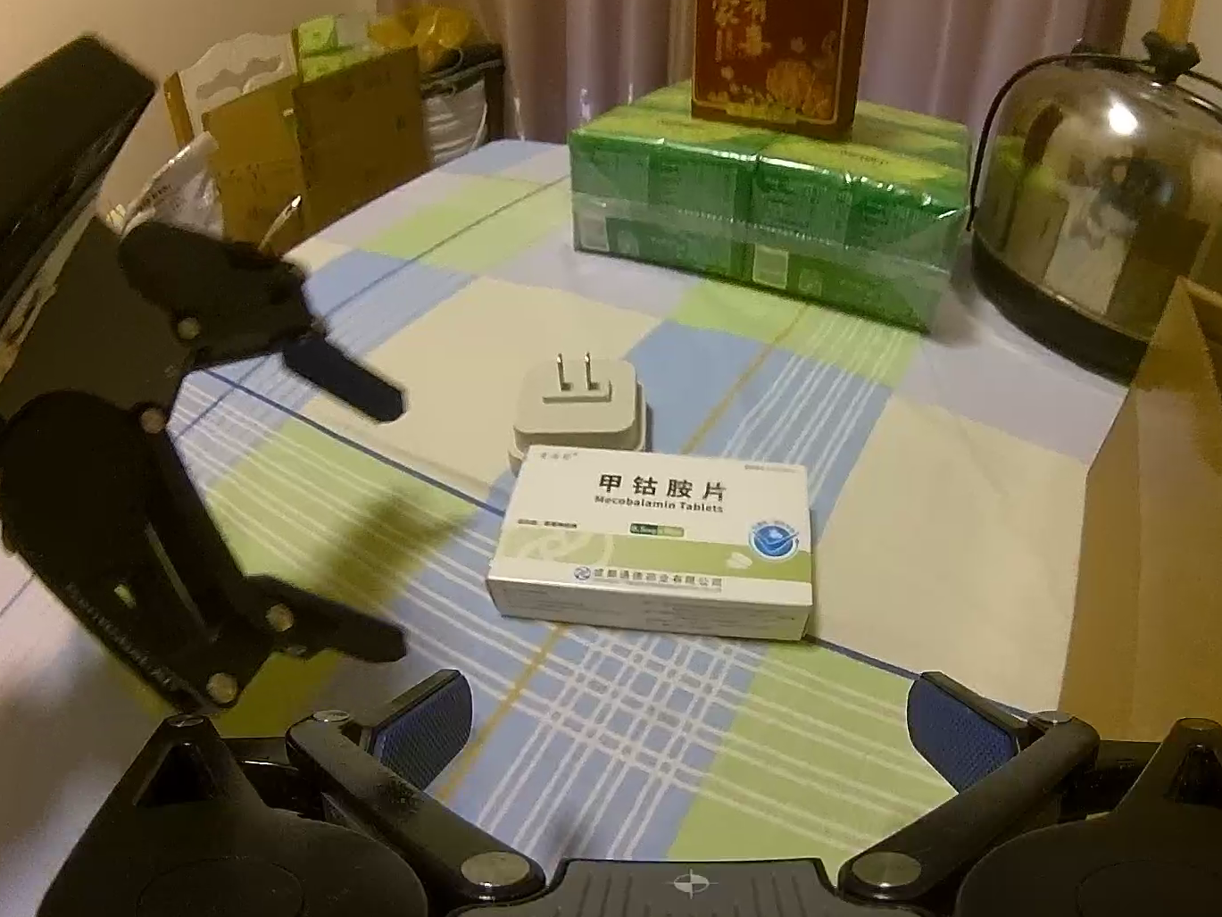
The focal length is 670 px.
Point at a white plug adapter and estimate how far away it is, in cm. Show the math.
Location: (576, 409)
Opposite edges: (515, 407), (642, 397)
Span in the image = sqrt((642 - 515)**2 + (407 - 397)**2) = 127 px
True span ~ 5.8 cm
Depth = focal length * true span / span in the image = 670 * 5.8 / 127 = 30.6 cm
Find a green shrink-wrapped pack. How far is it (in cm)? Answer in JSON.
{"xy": [771, 203], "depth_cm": 37.9}
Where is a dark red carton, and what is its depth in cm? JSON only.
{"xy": [775, 14], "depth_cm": 33.7}
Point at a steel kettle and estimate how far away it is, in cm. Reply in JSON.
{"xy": [1127, 203], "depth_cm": 33.2}
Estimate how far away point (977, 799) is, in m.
0.07
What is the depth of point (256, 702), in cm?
21.6
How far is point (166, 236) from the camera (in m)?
0.15
